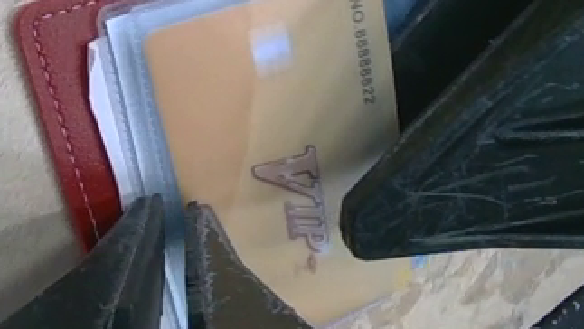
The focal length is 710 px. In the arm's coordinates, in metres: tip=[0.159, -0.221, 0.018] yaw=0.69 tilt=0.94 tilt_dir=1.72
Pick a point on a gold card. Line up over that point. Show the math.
Gold card: at (273, 85)
Going straight down, the gripper lands at: (152, 209)
Offset right in the picture ≈ 0.019 m
Offset up in the picture ≈ 0.027 m
Picture right, in the arm's axes = (cos(yaw), sin(yaw)) = (cos(0.69), sin(0.69)) = (0.771, 0.637)
Picture up, in the arm's axes = (-sin(yaw), cos(yaw)) = (-0.637, 0.771)
Move = offset right × picture right + offset up × picture up = 0.019 × (0.771, 0.637) + 0.027 × (-0.637, 0.771) = (-0.003, 0.033) m
Target = tip + move = (0.159, -0.221) + (-0.003, 0.033) = (0.156, -0.188) m
Length of the move = √((-0.003)² + 0.033²) = 0.033 m
Lined up already (within 0.02 m)? 0.033 ≥ 0.02, so no
